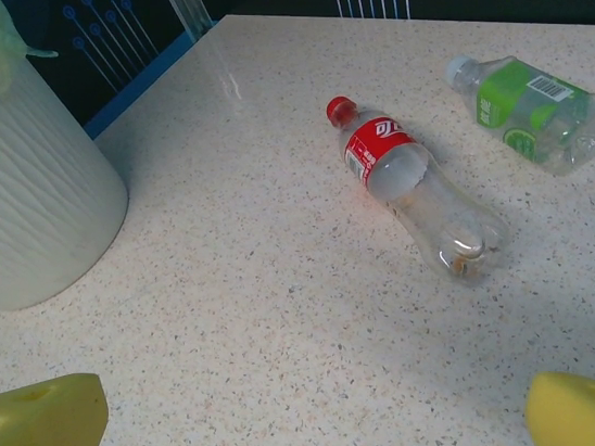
Along the viewing direction, how far away is pixel (17,347) in m? Answer in a sentence.
From the lens, pixel (17,347) is about 0.442 meters away.
Under 0.1 meters from the camera, pixel (535,232)? Reply YES or NO.
NO
depth of pixel (517,167)
[m] Answer in a sentence.
In this image, the depth of pixel (517,167) is roughly 0.380 meters.
Is pixel (376,365) farther from the camera than pixel (236,344), or is it the other way around? Answer in a sentence.
From the camera's viewpoint, the farther of pixel (376,365) and pixel (236,344) is pixel (236,344).
What's the distance from my viewpoint to pixel (498,50) in m? Answer in a sentence.
The camera sees pixel (498,50) at a depth of 0.487 meters.
Find the distance between pixel (535,232) and pixel (236,344). [m] Tell me briefly.
Straight-line distance, pixel (535,232) to pixel (236,344): 0.264 meters.
depth of pixel (506,377)
[m] Answer in a sentence.
The z-distance from the camera to pixel (506,377) is 0.279 meters.
